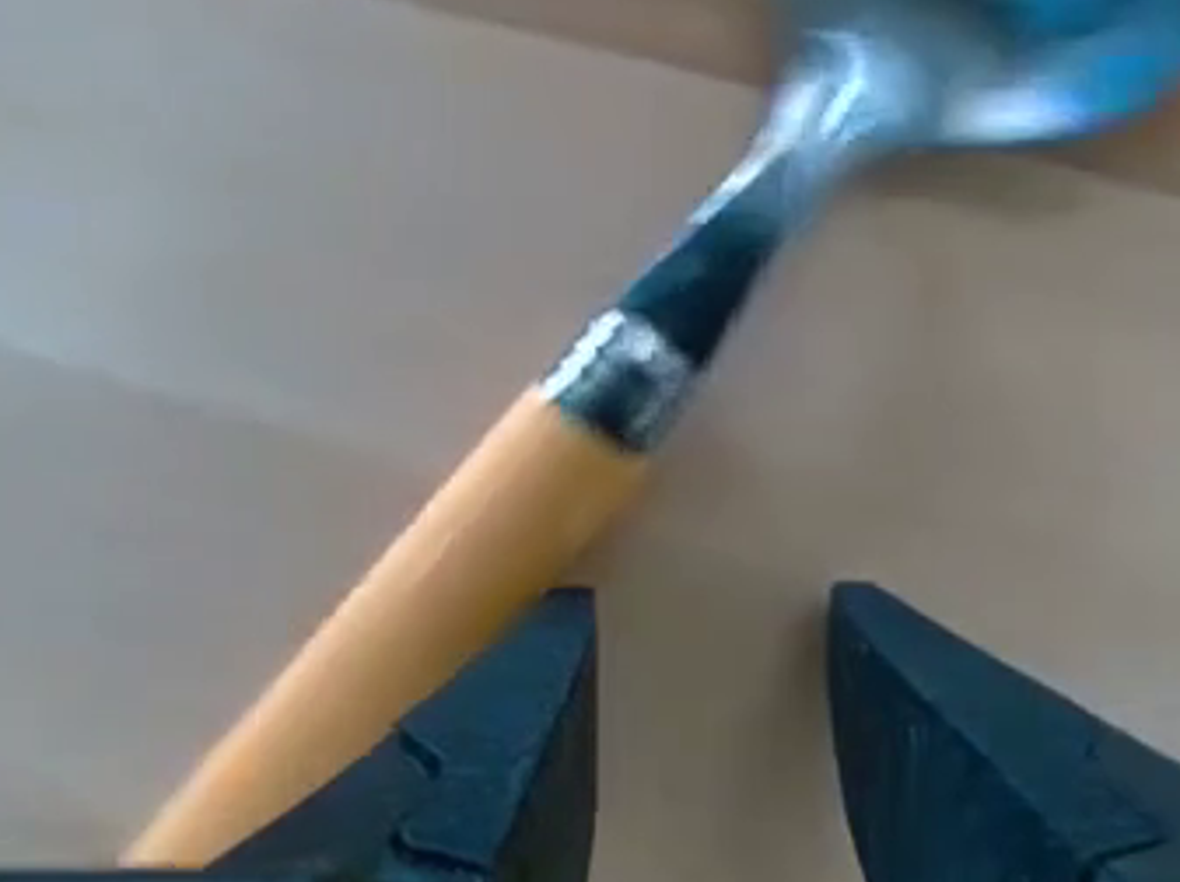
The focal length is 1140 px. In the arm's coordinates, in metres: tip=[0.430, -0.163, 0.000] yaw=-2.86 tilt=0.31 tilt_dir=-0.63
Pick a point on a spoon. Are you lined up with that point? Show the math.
Spoon: at (698, 330)
Going straight down, the gripper lands at: (733, 612)
Error right in the image ≈ -0.002 m
Error up in the image ≈ 0.029 m
Image right, in the arm's axes = (cos(yaw), sin(yaw)) = (cos(-2.86), sin(-2.86)) = (-0.961, -0.278)
Image up, in the arm's axes = (-sin(yaw), cos(yaw)) = (0.278, -0.961)
Move = error right × image right + error up × image up = -0.002 × (-0.961, -0.278) + 0.029 × (0.278, -0.961) = (0.010, -0.027) m
Goal = tip + move = (0.430, -0.163) + (0.010, -0.027) = (0.440, -0.190) m
Distance to move = √(0.010² + (-0.027)²) = 0.029 m
Lined up (within 0.02 m)? 0.029 ≥ 0.02, so no
